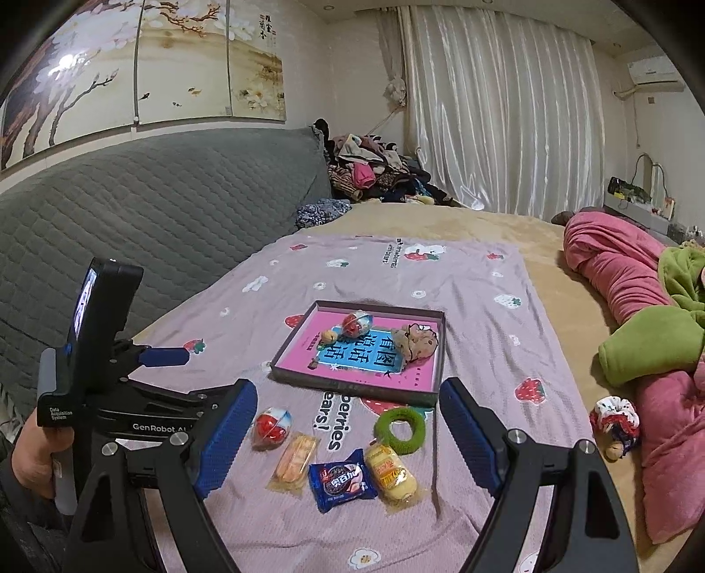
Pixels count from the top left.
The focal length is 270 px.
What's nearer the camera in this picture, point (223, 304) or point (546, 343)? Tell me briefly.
Comparing point (223, 304) with point (546, 343), the nearer to the camera is point (546, 343).

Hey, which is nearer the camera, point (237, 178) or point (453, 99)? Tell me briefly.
Depth-wise, of point (237, 178) and point (453, 99), the nearer is point (237, 178).

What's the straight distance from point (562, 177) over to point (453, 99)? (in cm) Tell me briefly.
The straight-line distance between point (562, 177) and point (453, 99) is 134.4 centimetres.

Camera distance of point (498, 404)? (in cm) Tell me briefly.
Point (498, 404) appears at a camera distance of 37.0 centimetres.

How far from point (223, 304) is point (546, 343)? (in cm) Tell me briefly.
Point (546, 343) and point (223, 304) sit about 82.4 centimetres from each other.

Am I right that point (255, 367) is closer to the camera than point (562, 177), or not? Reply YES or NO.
YES

